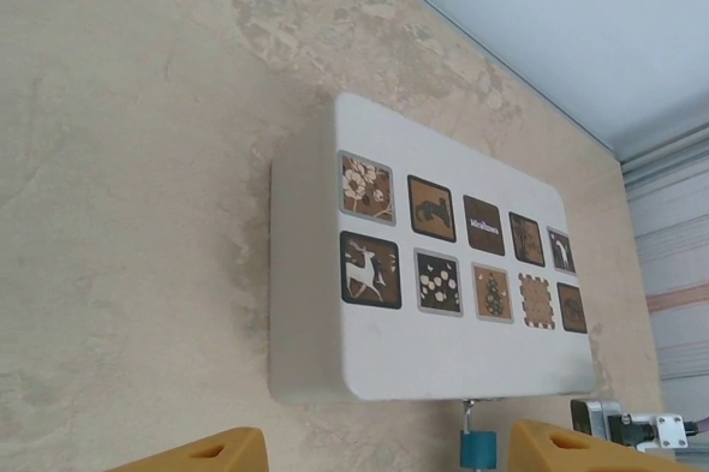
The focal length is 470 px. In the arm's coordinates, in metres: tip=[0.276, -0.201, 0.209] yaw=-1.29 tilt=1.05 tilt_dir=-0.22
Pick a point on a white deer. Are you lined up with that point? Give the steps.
White deer: pixel (370, 269)
Spot straight below the gripper: (130, 461)
Error right in the picture ≈ 0.078 m
Error up in the picture ≈ 0.096 m
Picture right, in the arm's axes = (cos(yaw), sin(yaw)) = (cos(-1.29), sin(-1.29)) = (0.277, -0.961)
Picture up, in the arm's axes = (-sin(yaw), cos(yaw)) = (0.961, 0.277)
Move = error right * picture right + error up * picture up = 0.078 * (0.277, -0.961) + 0.096 * (0.961, 0.277) = (0.114, -0.048) m
Goal = tip + move = (0.276, -0.201) + (0.114, -0.048) = (0.390, -0.249) m
Distance to move = sqrt(0.114^2 + (-0.048)^2) = 0.124 m
Lined up (within 0.02 m)? 0.124 >= 0.02, so no
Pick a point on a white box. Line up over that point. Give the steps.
White box: pixel (310, 229)
Spot straight below the gripper: (130, 461)
Error right in the picture ≈ 0.055 m
Error up in the picture ≈ 0.123 m
Picture right, in the arm's axes = (cos(yaw), sin(yaw)) = (cos(-1.29), sin(-1.29)) = (0.277, -0.961)
Picture up, in the arm's axes = (-sin(yaw), cos(yaw)) = (0.961, 0.277)
Move = error right * picture right + error up * picture up = 0.055 * (0.277, -0.961) + 0.123 * (0.961, 0.277) = (0.133, -0.019) m
Goal = tip + move = (0.276, -0.201) + (0.133, -0.019) = (0.409, -0.220) m
Distance to move = sqrt(0.133^2 + (-0.019)^2) = 0.134 m
Already lined up (within 0.02 m)? 0.134 >= 0.02, so no
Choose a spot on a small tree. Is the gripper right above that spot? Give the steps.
Small tree: pixel (492, 291)
Spot straight below the gripper: (130, 461)
Error right in the picture ≈ 0.179 m
Error up in the picture ≈ 0.109 m
Picture right, in the arm's axes = (cos(yaw), sin(yaw)) = (cos(-1.29), sin(-1.29)) = (0.277, -0.961)
Picture up, in the arm's axes = (-sin(yaw), cos(yaw)) = (0.961, 0.277)
Move = error right * picture right + error up * picture up = 0.179 * (0.277, -0.961) + 0.109 * (0.961, 0.277) = (0.154, -0.142) m
Goal = tip + move = (0.276, -0.201) + (0.154, -0.142) = (0.430, -0.343) m
Distance to move = sqrt(0.154^2 + (-0.142)^2) = 0.209 m
Lined up (within 0.02 m)? 0.209 >= 0.02, so no
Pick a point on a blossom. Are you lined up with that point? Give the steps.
Blossom: pixel (359, 189)
Spot straight below the gripper: (130, 461)
Error right in the picture ≈ 0.068 m
Error up in the picture ≈ 0.141 m
Picture right, in the arm's axes = (cos(yaw), sin(yaw)) = (cos(-1.29), sin(-1.29)) = (0.277, -0.961)
Picture up, in the arm's axes = (-sin(yaw), cos(yaw)) = (0.961, 0.277)
Move = error right * picture right + error up * picture up = 0.068 * (0.277, -0.961) + 0.141 * (0.961, 0.277) = (0.154, -0.026) m
Goal = tip + move = (0.276, -0.201) + (0.154, -0.026) = (0.430, -0.227) m
Distance to move = sqrt(0.154^2 + (-0.026)^2) = 0.156 m
Lined up (within 0.02 m)? 0.156 >= 0.02, so no
